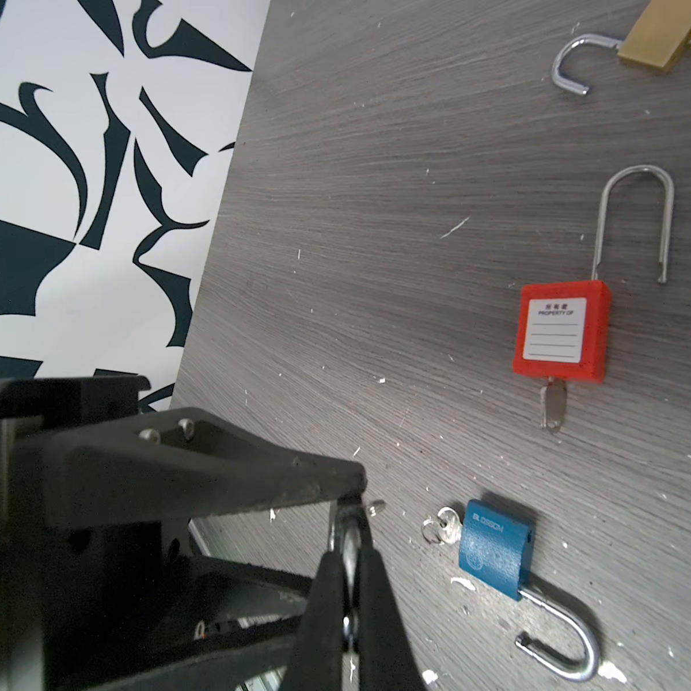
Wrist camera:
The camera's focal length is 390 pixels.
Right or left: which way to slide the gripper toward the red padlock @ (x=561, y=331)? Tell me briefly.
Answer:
Right.
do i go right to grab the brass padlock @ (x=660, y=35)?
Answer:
yes
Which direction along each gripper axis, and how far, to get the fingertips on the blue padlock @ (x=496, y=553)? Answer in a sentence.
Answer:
The fingertips will meet the blue padlock @ (x=496, y=553) after a gripper-frame move of 7.9 cm to the right, 9.6 cm down and 7.6 cm forward.
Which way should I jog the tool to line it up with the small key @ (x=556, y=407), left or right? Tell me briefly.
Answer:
Easy: right.
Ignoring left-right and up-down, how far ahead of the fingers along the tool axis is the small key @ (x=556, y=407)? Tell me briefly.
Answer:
Close to 10.7 cm.
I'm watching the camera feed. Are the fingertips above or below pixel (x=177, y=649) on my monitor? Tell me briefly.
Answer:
In the photo, the fingertips are above pixel (x=177, y=649).
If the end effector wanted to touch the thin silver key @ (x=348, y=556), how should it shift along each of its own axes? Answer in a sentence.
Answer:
The fingertips need to go 0.1 cm to the right, 0.7 cm up and 0.2 cm back.
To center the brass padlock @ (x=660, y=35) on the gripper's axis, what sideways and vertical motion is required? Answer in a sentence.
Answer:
To line the gripper up with the brass padlock @ (x=660, y=35) in its own frame, it should move 15.7 cm to the right and 13.1 cm up.
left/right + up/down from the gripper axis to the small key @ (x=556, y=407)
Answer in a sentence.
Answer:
Aligning the claw with the small key @ (x=556, y=407) in gripper coordinates takes 11.1 cm to the right and 3.1 cm down.
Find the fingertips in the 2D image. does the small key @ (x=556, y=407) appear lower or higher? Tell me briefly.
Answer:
In the 2D image, the small key @ (x=556, y=407) appears higher than the fingertips.
